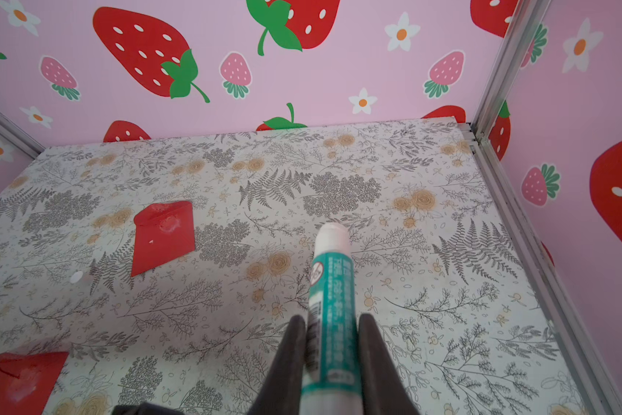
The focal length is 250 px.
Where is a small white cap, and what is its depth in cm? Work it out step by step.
Position in the image: (333, 235)
Edge pixels: (315, 239), (349, 238)
Size in pixels = sqrt((349 - 315)**2 + (239 - 238)**2) = 34 px
True size ~ 1.5 cm
Distance from the camera = focal length * true size / size in pixels = 250 * 1.5 / 34 = 11.0 cm
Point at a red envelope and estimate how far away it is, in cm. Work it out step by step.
Position in the image: (165, 237)
Edge pixels: (135, 240), (194, 235)
Size in pixels = sqrt((194 - 135)**2 + (240 - 235)**2) = 59 px
True size ~ 11.3 cm
Distance from the camera = focal length * true size / size in pixels = 250 * 11.3 / 59 = 47.9 cm
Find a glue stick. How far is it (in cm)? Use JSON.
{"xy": [331, 394], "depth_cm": 6.9}
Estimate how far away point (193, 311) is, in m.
0.364
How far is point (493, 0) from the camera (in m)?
0.425
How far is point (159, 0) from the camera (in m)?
0.424
